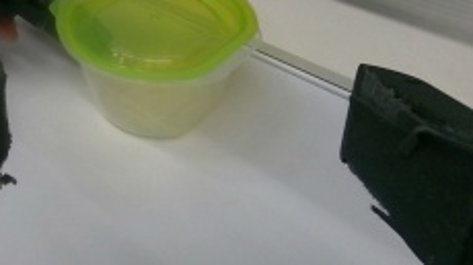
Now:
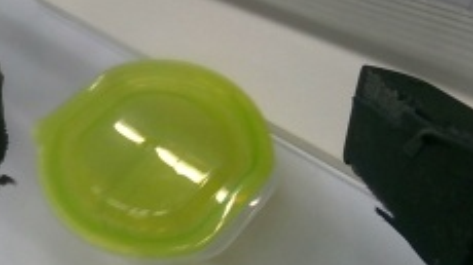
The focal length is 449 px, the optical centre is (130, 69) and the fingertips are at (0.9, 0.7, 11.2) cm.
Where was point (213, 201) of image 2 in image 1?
[208, 51]
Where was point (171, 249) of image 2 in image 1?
[172, 77]
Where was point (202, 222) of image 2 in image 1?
[197, 63]
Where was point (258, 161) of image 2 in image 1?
[245, 29]
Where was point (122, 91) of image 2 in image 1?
out of view
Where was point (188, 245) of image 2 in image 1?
[187, 75]
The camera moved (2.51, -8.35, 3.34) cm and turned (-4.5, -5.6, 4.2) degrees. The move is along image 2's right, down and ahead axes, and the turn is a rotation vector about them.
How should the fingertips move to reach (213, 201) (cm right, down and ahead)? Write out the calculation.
Match in image 1: (208, 51)
Lens distortion: small
Corrected for the turn = (208, 51) rotated by (4.5, 5.6, -4.2) degrees = (252, 7)
Disparity in y = 7 − 201 = -194 px
Pixels from centre = 7 − 69 = -62 px
Depth = (focal length × move down − pixels from centre × move ahead) ÷ disparity = (449 × (-8.35) − (-62) × 3.34) ÷ (-194) = (-3749.15 − (-207.08)) ÷ (-194) = -3542.07 ÷ (-194) = 18.3 cm
Right of the camera = (x − centre x) × depth ÷ focal length = (213 − 130) × 18.3 ÷ 449 = 3.4 cm
Down from the camera = (y − centre y) × depth ÷ focal length = (201 − 69) × 18.3 ÷ 449 = 5.4 cm
Offset = (right, down, depth) − fingertips = (3.4, 5.4, 18.3) − (0.9, 0.7, 11.2) = (2.5, 4.7, 7.1) cm
Between the fingers? no
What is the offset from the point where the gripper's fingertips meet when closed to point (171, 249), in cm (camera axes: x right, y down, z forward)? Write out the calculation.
Match in image 1: (172, 77)
Lens distortion: small
Corrected for the turn = (172, 77) rotated by (4.5, 5.6, -4.2) degrees = (216, 37)
Disparity in y = 37 − 249 = -212 px
Pixels from centre = 37 − 69 = -32 px
Depth = (focal length × move down − pixels from centre × move ahead) ÷ disparity = (449 × (-8.35) − (-32) × 3.34) ÷ (-212) = (-3749.15 − (-106.88)) ÷ (-212) = -3642.27 ÷ (-212) = 17.2 cm
Right of the camera = (x − centre x) × depth ÷ focal length = (171 − 130) × 17.2 ÷ 449 = 1.6 cm
Down from the camera = (y − centre y) × depth ÷ focal length = (249 − 69) × 17.2 ÷ 449 = 6.9 cm
Offset = (right, down, depth) − fingertips = (1.6, 6.9, 17.2) − (0.9, 0.7, 11.2) = (0.7, 6.2, 6.0) cm
Between the fingers? no
